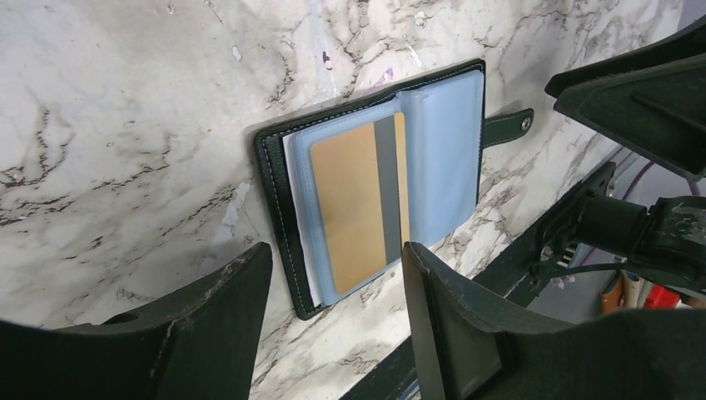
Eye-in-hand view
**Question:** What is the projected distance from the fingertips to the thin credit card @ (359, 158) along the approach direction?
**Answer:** Looks like 43 mm.

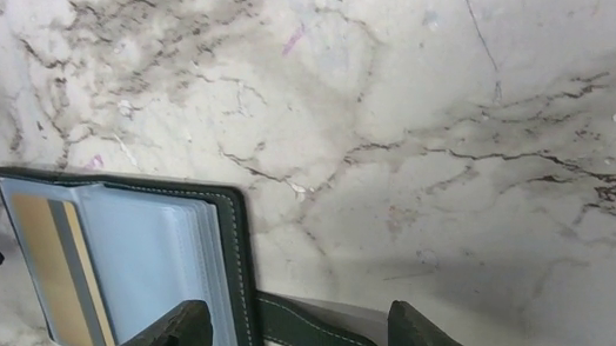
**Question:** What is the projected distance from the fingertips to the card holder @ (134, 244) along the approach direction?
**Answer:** Looks like 53 mm.

